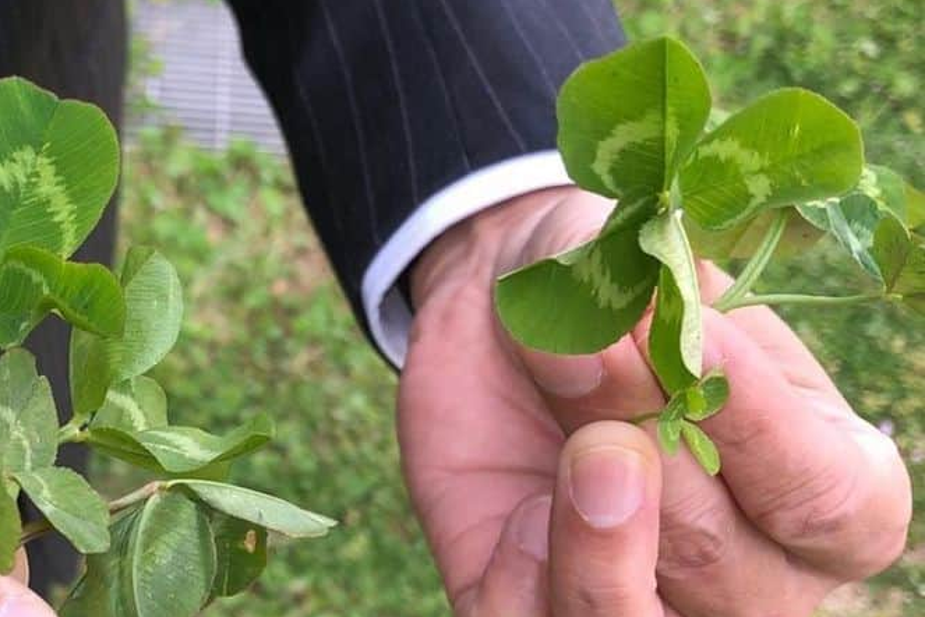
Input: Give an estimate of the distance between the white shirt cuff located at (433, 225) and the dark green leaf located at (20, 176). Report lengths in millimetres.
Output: The white shirt cuff located at (433, 225) and the dark green leaf located at (20, 176) are 218 mm apart.
